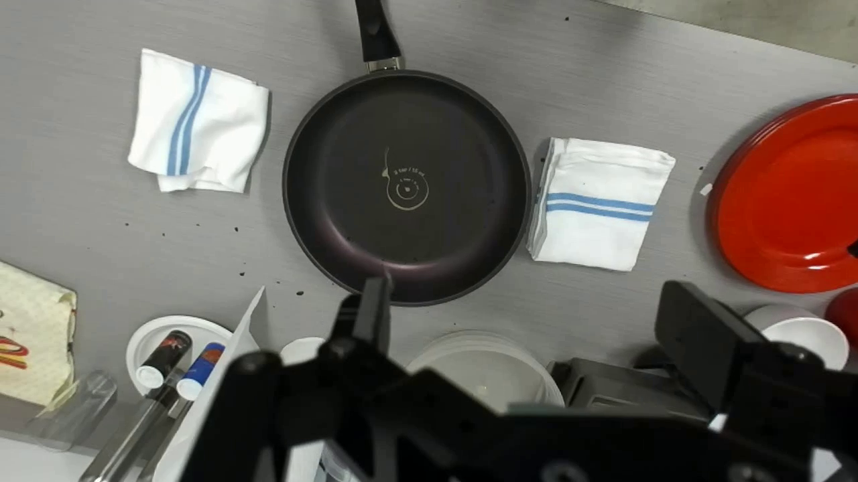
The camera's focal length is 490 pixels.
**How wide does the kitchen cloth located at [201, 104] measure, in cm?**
About 16.2 centimeters

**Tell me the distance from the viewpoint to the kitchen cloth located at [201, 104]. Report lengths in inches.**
About 23.4 inches

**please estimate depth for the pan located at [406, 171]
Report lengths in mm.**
About 635 millimeters

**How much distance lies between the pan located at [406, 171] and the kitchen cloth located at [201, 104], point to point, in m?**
About 0.260 meters

